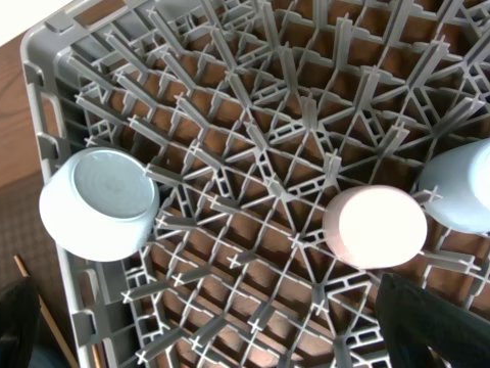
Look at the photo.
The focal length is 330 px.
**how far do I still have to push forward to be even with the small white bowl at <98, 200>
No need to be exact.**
Looks like 19 cm.

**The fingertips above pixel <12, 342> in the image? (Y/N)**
Y.

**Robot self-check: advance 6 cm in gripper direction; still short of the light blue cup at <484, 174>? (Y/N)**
Y.

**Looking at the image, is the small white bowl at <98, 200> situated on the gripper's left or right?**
Left, as far as I can tell.

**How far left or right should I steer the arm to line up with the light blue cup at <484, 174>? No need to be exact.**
18 cm right or so.

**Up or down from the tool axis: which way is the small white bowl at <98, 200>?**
It's down in the gripper's frame.

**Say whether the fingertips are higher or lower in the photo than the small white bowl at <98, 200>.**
In the photo, the fingertips appear lower than the small white bowl at <98, 200>.

